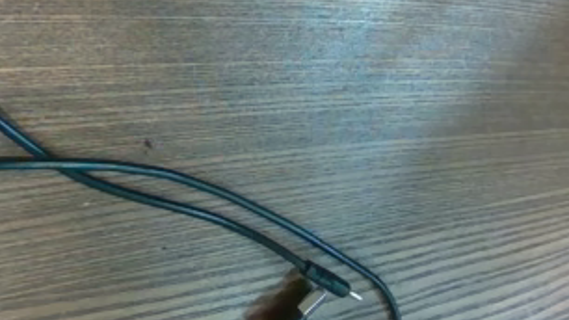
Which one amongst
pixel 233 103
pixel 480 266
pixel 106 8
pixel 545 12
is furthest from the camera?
pixel 480 266

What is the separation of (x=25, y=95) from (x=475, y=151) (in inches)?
7.90

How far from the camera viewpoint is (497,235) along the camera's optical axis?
1.028 ft

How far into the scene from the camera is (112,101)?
18.7cm

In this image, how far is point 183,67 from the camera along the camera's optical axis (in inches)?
7.74

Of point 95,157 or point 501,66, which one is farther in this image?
point 501,66

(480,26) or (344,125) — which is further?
(480,26)

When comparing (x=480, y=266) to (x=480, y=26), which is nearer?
(x=480, y=26)

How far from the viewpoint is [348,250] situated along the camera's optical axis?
0.850ft

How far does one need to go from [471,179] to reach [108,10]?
0.615 feet

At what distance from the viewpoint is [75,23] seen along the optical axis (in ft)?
0.573

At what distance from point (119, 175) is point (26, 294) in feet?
0.156

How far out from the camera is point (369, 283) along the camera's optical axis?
272 mm

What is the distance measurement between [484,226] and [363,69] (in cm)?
11.7

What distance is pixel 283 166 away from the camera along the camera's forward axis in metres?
0.229

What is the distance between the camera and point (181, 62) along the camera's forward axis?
0.644ft

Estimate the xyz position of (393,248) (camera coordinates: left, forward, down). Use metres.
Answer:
(-0.048, 0.274, 0.039)

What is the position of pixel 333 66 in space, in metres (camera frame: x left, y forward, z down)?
(-0.018, 0.229, -0.036)

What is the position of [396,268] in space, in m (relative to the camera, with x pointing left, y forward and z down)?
(-0.051, 0.279, 0.049)

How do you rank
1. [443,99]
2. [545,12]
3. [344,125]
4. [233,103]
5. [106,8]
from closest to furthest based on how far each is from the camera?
[106,8] < [233,103] < [344,125] < [443,99] < [545,12]

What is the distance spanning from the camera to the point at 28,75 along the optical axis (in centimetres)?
17.1

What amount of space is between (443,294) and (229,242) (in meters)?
0.129

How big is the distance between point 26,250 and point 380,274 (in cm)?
15.4
